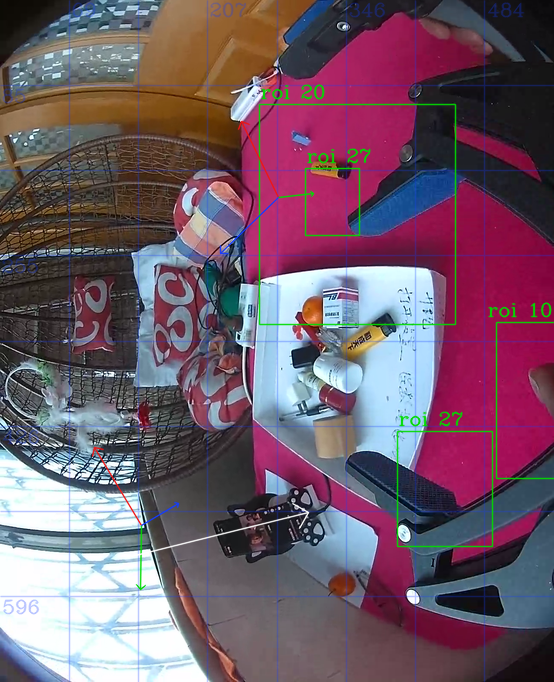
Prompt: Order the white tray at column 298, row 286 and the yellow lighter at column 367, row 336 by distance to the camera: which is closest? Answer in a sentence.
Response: Of the white tray at column 298, row 286 and the yellow lighter at column 367, row 336, the one in front from the camera's view is the yellow lighter.

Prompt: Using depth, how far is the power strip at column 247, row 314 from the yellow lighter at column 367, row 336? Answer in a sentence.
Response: Measured in 3D, the distance from the power strip at column 247, row 314 to the yellow lighter at column 367, row 336 is 0.276 metres.

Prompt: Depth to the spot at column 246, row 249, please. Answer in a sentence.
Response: The distance from the camera to the spot at column 246, row 249 comes out to 0.569 metres.

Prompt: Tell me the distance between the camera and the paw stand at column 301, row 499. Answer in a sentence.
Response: The paw stand at column 301, row 499 sits 0.376 metres from the camera.

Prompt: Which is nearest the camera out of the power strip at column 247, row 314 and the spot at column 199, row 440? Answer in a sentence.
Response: Of the power strip at column 247, row 314 and the spot at column 199, row 440, the one in front from the camera's view is the power strip at column 247, row 314.

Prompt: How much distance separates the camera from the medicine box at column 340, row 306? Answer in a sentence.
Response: Looking through the camera, the medicine box at column 340, row 306 is about 0.310 metres away.

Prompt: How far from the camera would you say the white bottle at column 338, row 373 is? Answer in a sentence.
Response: From the look of it, the white bottle at column 338, row 373 is 0.308 metres from the camera.

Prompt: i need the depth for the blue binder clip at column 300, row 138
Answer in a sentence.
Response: Seen from the camera, the blue binder clip at column 300, row 138 lies at a depth of 0.351 metres.

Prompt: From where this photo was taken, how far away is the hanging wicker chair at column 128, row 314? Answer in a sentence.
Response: The camera is separated from the hanging wicker chair at column 128, row 314 by 0.920 metres.

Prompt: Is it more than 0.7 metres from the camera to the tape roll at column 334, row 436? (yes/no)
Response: no

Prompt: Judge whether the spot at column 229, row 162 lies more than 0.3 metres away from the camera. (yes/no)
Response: yes

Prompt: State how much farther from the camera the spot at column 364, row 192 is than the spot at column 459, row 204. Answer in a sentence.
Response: The depth of the spot at column 364, row 192 minus the depth of the spot at column 459, row 204 comes out to 0.099 metres.

